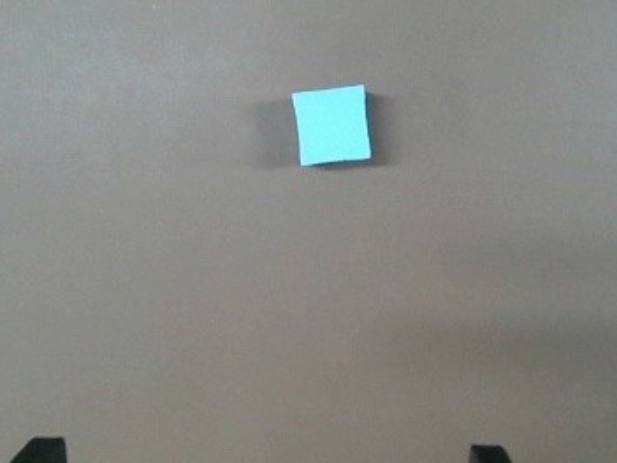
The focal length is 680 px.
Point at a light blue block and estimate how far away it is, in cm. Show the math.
Pixel: (331, 117)
Edges: (328, 88), (336, 161)
Size in pixels = √((336 − 328)² + (161 − 88)²) = 73 px
True size ≈ 6.1 cm
Depth = focal length × true size / size in pixels = 680 × 6.1 / 73 = 56.8 cm
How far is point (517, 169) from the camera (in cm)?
62.5
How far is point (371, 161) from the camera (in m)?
0.628
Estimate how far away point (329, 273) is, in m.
0.640
